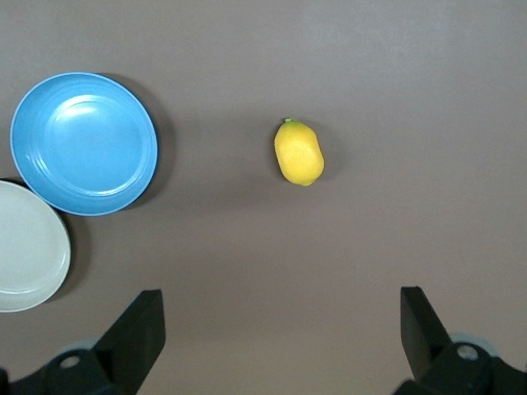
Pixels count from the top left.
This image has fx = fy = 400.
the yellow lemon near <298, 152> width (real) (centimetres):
6
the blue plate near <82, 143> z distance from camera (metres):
0.56
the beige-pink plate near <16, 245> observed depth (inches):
23
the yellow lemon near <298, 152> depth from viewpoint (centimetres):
51
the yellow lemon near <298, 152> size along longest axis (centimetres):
9
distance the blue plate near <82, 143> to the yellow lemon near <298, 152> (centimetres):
31
